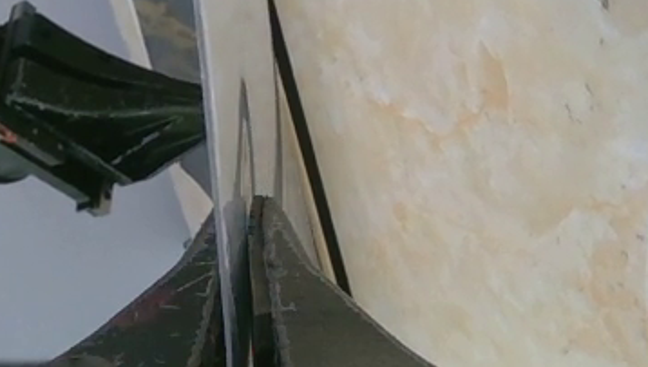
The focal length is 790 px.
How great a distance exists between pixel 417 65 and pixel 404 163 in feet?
0.172

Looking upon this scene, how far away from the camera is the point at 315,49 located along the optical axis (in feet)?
1.155

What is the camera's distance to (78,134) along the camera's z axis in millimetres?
390

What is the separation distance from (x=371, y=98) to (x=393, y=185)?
0.039 metres

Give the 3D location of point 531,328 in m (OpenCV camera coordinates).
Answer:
(0.070, 0.048, 0.276)

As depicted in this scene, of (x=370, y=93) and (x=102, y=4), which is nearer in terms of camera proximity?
(x=370, y=93)

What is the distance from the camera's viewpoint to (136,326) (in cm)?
8.7

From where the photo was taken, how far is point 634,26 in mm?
178

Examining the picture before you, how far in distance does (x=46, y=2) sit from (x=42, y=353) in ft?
1.377

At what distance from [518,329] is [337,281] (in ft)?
0.546

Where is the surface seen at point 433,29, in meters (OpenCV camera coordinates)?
(0.035, -0.051, 0.255)

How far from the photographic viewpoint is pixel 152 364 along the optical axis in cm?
7.6

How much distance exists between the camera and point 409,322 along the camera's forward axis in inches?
14.93

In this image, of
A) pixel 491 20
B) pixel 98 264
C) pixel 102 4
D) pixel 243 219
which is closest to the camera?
pixel 243 219

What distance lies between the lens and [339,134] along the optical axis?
1.208 ft

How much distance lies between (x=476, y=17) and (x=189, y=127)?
0.706 feet

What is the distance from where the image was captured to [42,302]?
3.052 ft

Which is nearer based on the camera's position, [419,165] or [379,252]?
[419,165]

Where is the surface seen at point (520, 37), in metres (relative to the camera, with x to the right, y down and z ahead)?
(0.054, -0.041, 0.216)

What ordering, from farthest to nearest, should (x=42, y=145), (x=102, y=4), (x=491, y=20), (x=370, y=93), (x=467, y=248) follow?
(x=102, y=4)
(x=42, y=145)
(x=370, y=93)
(x=467, y=248)
(x=491, y=20)

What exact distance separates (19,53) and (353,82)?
0.170 meters

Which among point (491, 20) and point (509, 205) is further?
point (509, 205)

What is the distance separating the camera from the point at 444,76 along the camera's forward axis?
0.857 feet
